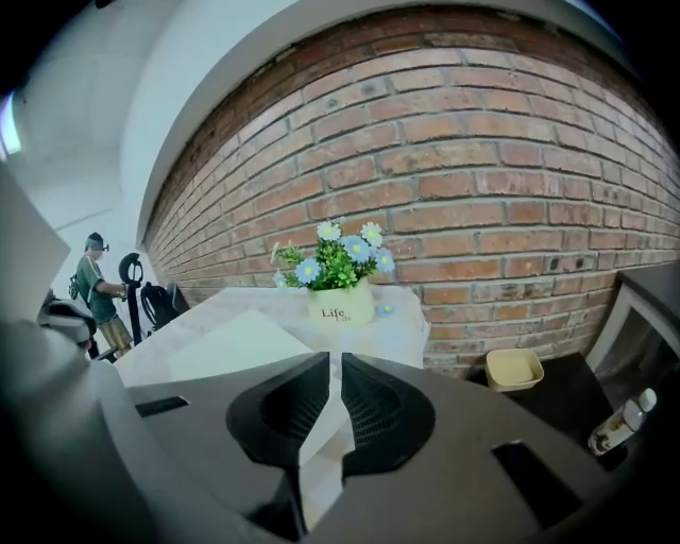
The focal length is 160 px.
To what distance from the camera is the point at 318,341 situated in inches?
10.24

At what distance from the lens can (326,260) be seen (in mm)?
275

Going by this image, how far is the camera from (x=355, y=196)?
32.7 centimetres

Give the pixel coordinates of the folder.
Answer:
(230,343)

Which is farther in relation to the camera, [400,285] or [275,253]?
[400,285]

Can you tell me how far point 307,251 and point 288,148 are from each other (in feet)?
0.89

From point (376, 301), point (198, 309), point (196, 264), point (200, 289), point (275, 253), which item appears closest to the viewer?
point (275, 253)

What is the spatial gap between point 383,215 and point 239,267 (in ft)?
1.79

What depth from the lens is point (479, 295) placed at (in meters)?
0.30

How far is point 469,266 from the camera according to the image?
291 mm

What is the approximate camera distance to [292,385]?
70mm

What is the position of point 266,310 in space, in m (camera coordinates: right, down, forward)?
(-0.195, 0.102, 0.407)

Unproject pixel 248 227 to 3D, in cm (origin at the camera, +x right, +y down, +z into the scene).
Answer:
(-29.5, -14.7, 47.5)

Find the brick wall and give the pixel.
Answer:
(479,180)

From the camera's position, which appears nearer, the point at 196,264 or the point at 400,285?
the point at 400,285

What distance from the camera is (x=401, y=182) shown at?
0.930 ft

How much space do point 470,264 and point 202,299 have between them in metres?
1.32

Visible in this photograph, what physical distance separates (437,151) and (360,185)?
168mm

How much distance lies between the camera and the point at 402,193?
292 millimetres
